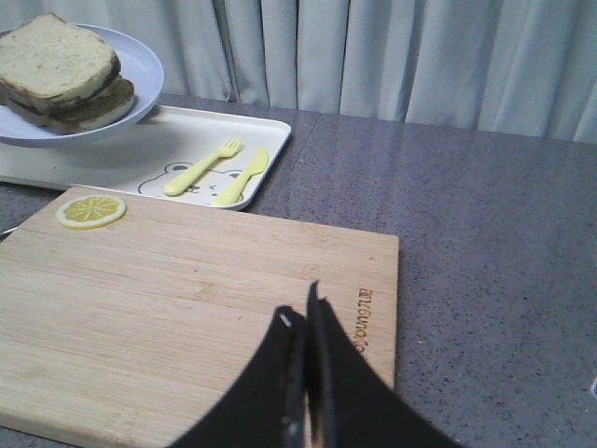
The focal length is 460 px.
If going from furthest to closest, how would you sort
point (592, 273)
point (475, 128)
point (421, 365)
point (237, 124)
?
point (475, 128) → point (237, 124) → point (592, 273) → point (421, 365)

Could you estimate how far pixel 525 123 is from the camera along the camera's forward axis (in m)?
0.716

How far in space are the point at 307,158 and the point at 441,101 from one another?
0.266 meters

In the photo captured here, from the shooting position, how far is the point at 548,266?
16.82 inches

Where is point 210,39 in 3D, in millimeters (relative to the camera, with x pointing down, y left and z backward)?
(-277, 136, -738)

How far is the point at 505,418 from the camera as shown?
286mm

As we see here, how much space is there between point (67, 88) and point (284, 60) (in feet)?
1.209

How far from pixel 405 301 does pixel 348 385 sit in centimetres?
30.9

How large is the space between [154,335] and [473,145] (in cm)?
54.9

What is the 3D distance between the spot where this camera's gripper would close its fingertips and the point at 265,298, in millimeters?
230

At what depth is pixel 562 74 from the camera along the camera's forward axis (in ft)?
2.206

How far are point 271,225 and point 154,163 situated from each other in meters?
0.212

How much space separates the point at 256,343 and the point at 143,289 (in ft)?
0.330

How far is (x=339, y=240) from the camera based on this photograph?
1.354 feet

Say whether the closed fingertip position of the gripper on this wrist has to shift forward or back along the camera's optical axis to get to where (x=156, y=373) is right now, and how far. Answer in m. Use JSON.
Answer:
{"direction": "forward", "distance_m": 0.164}

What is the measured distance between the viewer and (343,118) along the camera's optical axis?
757 millimetres

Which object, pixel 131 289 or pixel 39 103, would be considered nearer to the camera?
pixel 131 289

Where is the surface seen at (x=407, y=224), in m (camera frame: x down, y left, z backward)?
(0.012, -0.116, -0.477)

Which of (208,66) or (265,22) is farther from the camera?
(208,66)

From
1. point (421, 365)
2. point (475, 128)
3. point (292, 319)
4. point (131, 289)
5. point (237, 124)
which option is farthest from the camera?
point (475, 128)

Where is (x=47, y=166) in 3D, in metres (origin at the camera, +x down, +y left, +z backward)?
(-0.054, 0.287, -0.535)

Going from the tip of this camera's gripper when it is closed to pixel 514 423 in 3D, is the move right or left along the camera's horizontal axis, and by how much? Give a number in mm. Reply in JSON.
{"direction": "right", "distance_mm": 131}

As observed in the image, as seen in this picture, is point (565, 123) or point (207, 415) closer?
point (207, 415)

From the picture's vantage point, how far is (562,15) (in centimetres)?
63.0

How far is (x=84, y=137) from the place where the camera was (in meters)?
0.475

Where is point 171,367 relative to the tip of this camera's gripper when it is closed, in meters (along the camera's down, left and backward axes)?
(0.063, 0.080, -0.168)

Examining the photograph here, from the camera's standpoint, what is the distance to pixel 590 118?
2.274ft
